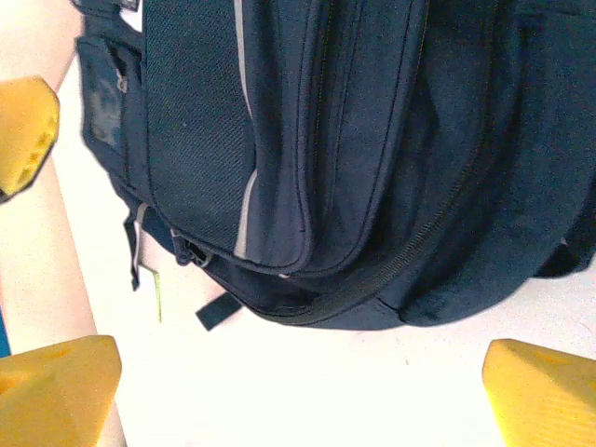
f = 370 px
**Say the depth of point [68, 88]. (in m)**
0.64 m

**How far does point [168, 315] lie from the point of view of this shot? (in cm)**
50 cm

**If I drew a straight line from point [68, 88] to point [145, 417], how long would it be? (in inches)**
23 in

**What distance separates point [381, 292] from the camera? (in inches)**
8 in

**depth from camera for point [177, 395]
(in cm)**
52 cm

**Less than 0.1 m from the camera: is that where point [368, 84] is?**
nope

